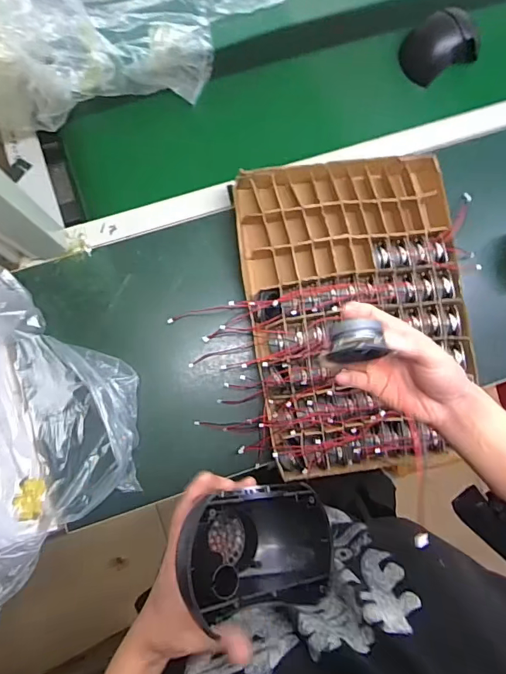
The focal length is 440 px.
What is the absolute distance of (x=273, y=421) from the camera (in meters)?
0.616

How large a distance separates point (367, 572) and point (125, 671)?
0.212 meters

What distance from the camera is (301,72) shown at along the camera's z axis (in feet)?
2.518

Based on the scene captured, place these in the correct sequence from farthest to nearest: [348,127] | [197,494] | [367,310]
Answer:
1. [348,127]
2. [367,310]
3. [197,494]

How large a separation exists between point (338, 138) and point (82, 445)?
690 mm

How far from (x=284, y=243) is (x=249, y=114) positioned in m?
0.321

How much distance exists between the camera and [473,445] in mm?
391

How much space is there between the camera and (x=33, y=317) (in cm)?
64.0

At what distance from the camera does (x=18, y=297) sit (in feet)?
2.072

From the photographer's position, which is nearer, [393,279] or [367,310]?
[367,310]

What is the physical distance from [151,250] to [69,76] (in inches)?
13.16

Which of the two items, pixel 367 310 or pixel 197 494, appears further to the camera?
pixel 367 310

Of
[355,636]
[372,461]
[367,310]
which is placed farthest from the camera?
[372,461]

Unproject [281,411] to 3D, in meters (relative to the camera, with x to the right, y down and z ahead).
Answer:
(0.042, 0.108, 0.635)

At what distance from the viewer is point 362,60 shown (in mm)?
740

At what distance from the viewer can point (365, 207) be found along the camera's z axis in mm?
658

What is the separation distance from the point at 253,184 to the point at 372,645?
1.872 feet

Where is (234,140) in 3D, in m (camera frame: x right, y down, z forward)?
(-0.035, -0.375, 0.833)

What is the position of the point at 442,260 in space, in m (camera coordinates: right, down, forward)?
(0.285, -0.115, 0.657)

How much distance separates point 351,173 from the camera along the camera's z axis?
2.174 ft

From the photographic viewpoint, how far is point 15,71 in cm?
65.8

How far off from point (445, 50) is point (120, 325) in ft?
2.235

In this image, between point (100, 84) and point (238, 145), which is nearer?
point (100, 84)
